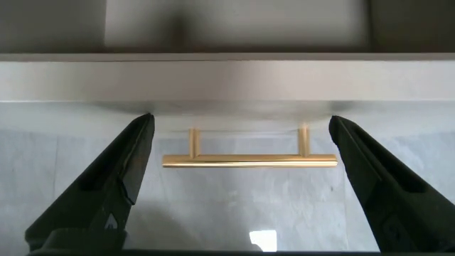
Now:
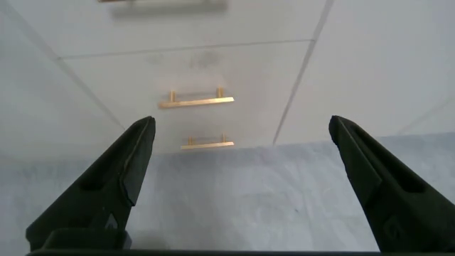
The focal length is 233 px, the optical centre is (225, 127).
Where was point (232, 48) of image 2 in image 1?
out of view
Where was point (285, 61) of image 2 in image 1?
out of view
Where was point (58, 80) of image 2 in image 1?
out of view
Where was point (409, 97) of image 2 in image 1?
out of view
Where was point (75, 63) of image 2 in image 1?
out of view
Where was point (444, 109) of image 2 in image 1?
out of view
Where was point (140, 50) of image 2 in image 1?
out of view
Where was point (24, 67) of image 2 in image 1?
out of view
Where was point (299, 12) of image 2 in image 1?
out of view
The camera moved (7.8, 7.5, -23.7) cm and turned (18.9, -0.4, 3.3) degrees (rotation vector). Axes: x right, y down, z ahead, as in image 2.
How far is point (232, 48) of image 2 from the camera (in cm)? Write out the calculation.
Match in image 1: out of view, so can't triangulate
Depth ≈ 39.0 cm
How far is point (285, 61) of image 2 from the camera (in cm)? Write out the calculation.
Match in image 1: out of view, so can't triangulate
Depth ≈ 43.2 cm
